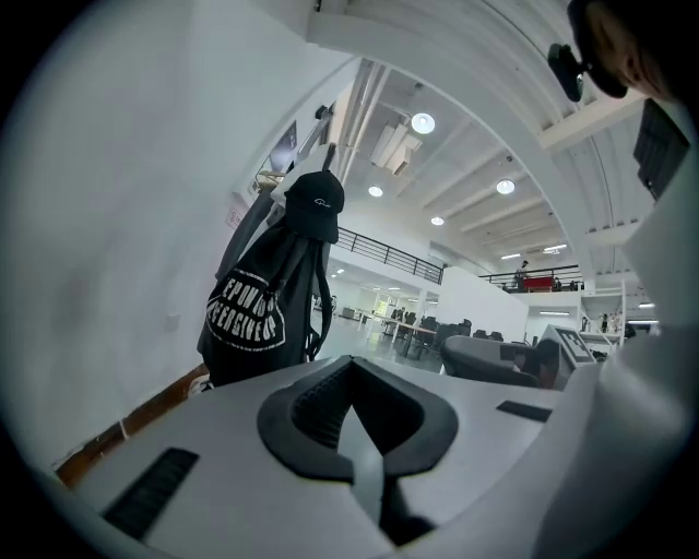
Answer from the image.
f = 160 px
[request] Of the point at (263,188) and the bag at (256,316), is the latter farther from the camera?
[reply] No
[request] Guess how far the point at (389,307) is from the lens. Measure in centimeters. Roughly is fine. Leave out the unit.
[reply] 662
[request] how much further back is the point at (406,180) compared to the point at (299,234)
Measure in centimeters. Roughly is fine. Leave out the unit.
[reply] 496
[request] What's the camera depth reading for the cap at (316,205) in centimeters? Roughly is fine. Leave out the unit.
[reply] 41
